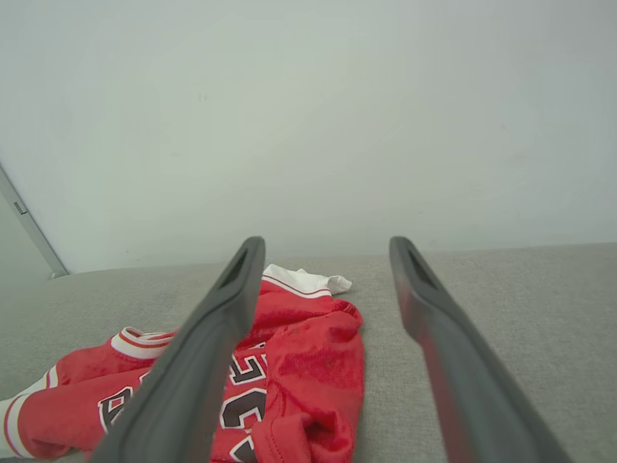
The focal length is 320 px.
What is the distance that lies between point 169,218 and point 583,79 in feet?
2.70

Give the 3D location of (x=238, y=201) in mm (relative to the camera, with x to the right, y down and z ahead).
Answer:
(-149, -64, 678)

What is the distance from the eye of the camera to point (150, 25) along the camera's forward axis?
55.6 cm

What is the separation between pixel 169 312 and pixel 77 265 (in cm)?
71.7

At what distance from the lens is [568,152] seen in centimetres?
47.4

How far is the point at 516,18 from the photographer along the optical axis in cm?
41.7

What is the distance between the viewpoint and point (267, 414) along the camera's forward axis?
0.785 ft

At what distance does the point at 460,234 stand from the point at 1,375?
0.71m

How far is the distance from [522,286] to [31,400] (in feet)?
1.54

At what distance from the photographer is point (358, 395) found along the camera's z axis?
0.24 m

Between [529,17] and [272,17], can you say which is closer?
[529,17]

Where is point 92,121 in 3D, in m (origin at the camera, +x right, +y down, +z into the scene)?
(-0.464, -0.236, 0.680)

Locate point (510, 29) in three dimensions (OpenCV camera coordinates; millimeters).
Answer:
(292, -292, 425)

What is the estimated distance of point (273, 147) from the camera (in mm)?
601

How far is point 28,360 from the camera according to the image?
1.249 ft

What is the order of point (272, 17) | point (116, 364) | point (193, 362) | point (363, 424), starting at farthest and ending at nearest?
point (272, 17) > point (116, 364) > point (363, 424) > point (193, 362)

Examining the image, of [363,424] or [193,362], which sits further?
[363,424]

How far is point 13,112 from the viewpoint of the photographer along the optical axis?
724 millimetres

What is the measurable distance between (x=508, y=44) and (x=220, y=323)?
561 millimetres

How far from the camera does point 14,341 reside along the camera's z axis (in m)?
0.43

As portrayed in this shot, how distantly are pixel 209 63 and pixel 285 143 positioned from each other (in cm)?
19.3

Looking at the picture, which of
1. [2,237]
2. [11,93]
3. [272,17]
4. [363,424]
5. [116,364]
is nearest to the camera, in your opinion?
[363,424]

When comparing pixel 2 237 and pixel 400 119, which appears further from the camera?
pixel 2 237
